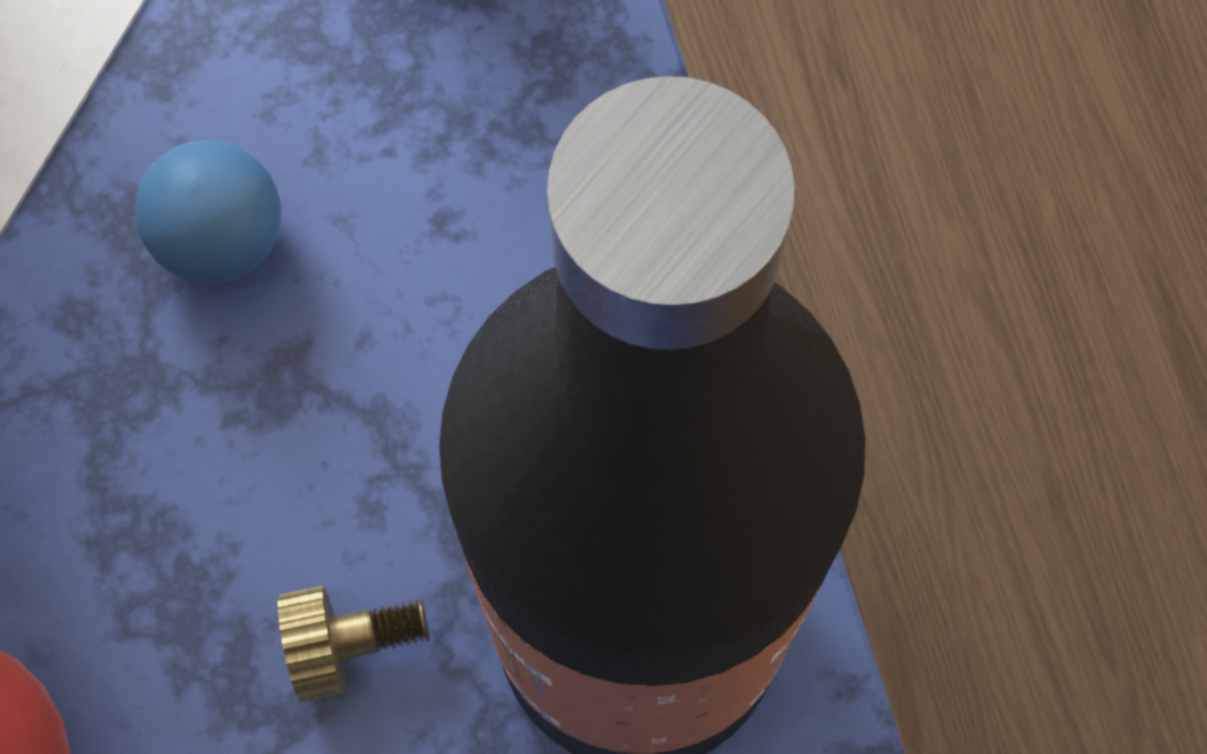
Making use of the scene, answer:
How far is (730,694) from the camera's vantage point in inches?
16.04

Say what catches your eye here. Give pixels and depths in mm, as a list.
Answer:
- bottle (653,433): 282 mm

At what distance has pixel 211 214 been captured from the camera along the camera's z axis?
51.8 centimetres

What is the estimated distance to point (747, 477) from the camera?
0.994 feet

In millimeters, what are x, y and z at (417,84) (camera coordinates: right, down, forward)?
(-55, -86, 571)

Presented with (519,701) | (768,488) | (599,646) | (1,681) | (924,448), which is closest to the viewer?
(768,488)

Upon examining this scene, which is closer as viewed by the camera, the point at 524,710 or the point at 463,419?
the point at 463,419

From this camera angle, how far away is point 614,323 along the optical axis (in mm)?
242

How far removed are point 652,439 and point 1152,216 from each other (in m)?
1.159

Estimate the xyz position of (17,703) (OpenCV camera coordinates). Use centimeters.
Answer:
(-14.1, 7.9, 46.5)

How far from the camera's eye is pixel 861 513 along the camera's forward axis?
130.7 centimetres

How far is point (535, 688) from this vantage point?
1.406 ft

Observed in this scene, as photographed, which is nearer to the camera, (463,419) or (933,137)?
(463,419)

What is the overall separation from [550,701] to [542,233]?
0.168 meters

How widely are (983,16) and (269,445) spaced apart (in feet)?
3.275

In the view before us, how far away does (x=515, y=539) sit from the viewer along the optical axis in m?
0.324

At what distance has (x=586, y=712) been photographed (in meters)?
0.417

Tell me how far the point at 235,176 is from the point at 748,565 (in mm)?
252
